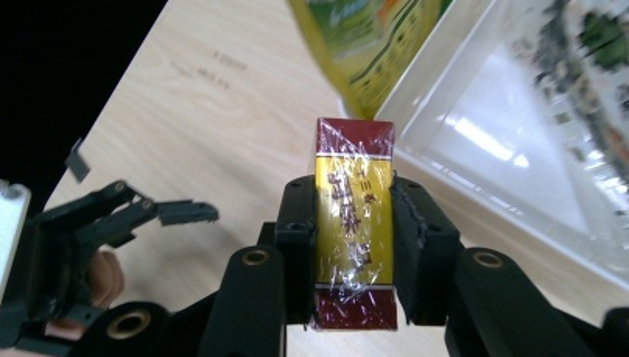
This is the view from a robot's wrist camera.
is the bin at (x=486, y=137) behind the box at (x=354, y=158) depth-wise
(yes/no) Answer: Yes.
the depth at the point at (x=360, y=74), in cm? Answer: Approx. 18.5 centimetres.
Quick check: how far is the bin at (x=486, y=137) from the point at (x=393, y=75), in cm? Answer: Approx. 9.6 centimetres.
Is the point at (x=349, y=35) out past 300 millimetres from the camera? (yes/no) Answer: No.
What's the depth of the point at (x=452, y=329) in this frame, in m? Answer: Approx. 0.072 metres.
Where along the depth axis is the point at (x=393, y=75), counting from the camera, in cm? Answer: Approx. 20.8 centimetres.
